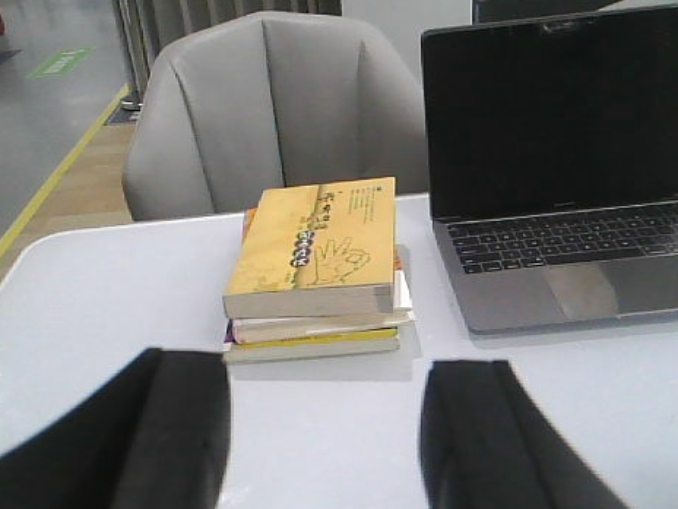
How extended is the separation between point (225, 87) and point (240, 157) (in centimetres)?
11.0

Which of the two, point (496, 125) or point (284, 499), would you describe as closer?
point (284, 499)

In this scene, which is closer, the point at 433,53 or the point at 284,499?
the point at 284,499

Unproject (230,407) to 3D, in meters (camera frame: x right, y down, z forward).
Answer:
(-0.017, 0.024, 0.112)

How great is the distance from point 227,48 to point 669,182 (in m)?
0.657

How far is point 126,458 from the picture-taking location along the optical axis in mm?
87

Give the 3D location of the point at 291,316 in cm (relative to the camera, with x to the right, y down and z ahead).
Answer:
(-4.1, 5.3, 61.4)

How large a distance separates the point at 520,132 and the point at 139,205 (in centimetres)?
54.4

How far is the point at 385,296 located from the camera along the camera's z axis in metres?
0.596

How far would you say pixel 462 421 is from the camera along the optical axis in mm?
96

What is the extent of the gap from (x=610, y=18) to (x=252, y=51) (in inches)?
22.02

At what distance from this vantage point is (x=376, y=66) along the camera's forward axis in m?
1.089

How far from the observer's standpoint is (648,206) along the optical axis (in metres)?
0.785

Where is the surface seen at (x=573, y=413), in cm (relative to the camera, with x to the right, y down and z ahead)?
(17.4, 11.8, 54.0)

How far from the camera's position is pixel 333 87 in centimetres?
110.4

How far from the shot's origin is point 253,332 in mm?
618

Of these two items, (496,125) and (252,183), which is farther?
(252,183)

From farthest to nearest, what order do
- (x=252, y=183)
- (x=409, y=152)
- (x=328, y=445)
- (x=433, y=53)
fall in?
(x=252, y=183) → (x=409, y=152) → (x=433, y=53) → (x=328, y=445)

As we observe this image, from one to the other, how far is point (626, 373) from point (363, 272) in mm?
222

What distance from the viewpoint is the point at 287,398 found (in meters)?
0.582

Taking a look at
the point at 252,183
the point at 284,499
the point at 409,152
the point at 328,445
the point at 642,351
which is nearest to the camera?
the point at 284,499

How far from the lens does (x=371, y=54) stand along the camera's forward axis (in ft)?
3.593

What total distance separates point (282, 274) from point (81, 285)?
0.870 ft
